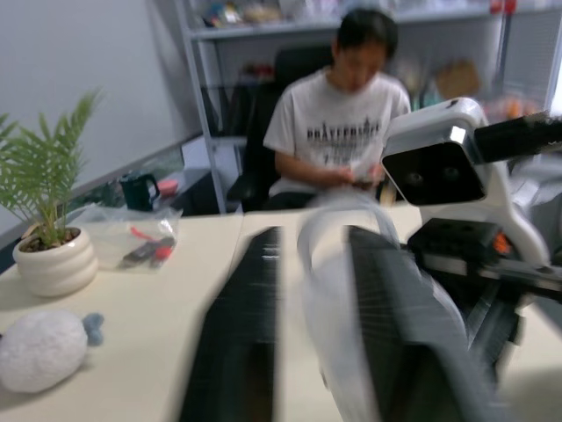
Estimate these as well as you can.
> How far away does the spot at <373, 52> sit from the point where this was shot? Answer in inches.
40.4 inches
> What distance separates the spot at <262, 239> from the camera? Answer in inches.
3.5 inches
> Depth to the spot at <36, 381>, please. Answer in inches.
12.9 inches
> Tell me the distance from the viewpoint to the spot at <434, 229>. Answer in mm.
173 millimetres
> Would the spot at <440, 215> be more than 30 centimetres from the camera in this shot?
nope
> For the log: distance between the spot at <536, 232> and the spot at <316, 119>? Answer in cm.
111.0 centimetres
